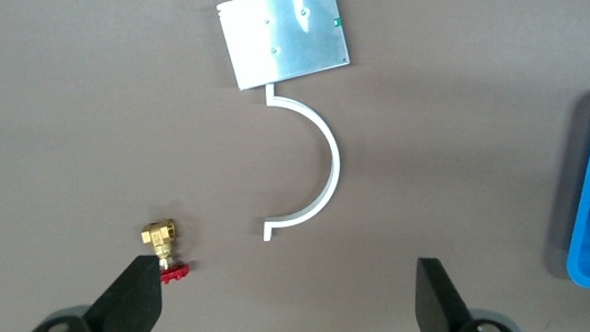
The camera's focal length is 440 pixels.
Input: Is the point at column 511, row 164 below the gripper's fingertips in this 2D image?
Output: No
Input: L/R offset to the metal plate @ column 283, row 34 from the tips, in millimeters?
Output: Left 27 mm
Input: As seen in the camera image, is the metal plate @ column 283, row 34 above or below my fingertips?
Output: Above
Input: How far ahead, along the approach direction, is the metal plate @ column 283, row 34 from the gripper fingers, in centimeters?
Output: Approx. 33.8 cm
